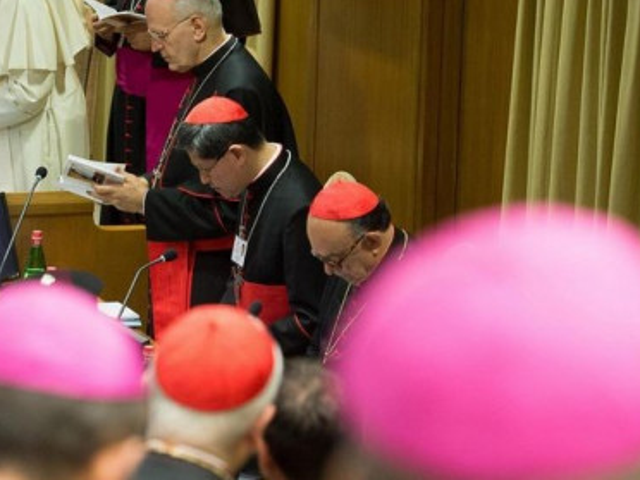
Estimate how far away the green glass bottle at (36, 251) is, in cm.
1153.1
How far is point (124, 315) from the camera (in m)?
11.129
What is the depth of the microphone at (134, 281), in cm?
1125.0
